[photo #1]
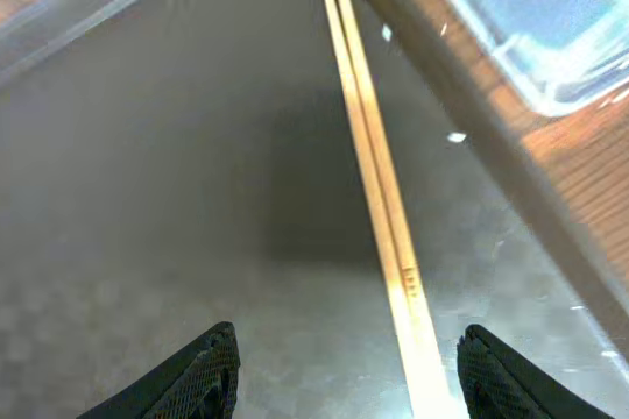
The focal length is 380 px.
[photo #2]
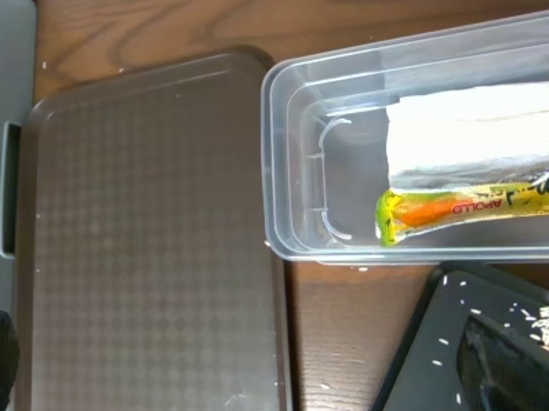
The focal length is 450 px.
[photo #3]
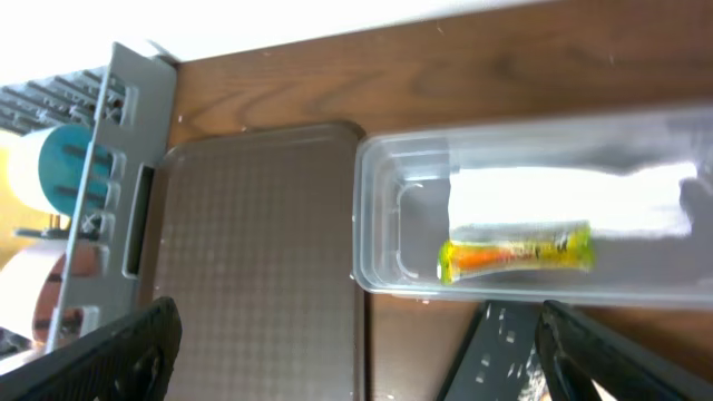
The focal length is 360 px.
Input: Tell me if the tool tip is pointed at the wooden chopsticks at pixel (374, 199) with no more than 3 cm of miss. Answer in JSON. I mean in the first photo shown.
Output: {"answer": true}
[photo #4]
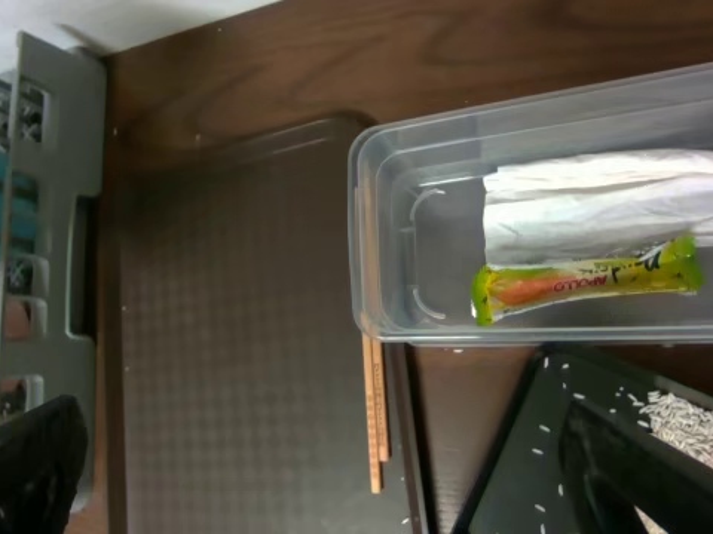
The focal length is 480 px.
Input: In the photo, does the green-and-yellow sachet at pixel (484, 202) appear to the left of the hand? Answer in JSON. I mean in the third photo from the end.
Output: {"answer": false}
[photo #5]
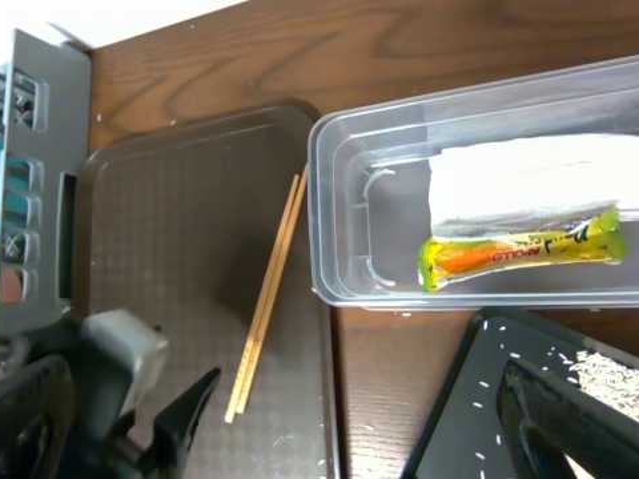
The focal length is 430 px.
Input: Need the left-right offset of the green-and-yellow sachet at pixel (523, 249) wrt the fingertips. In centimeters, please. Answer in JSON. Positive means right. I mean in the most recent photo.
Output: {"right_cm": 17.3}
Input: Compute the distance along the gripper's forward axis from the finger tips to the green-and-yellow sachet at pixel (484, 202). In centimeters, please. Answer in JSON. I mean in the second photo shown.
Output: {"answer_cm": 20.5}
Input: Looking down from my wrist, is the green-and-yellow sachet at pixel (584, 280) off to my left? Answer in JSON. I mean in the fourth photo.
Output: {"answer": false}
